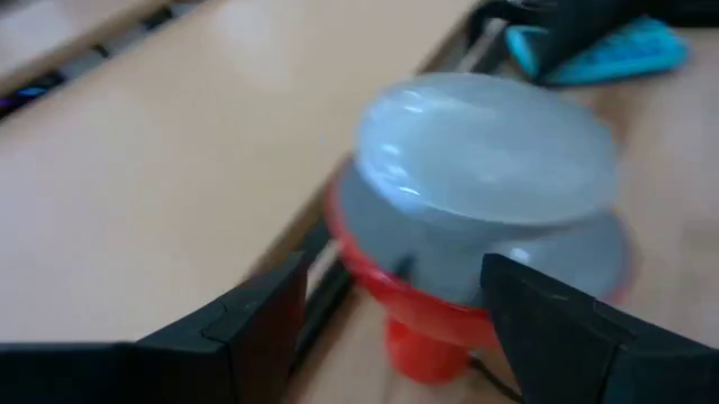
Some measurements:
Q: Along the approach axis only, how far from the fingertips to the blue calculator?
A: 29.8 cm.
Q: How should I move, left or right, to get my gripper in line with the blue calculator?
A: Right.
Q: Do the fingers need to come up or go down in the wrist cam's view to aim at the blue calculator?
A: Up.
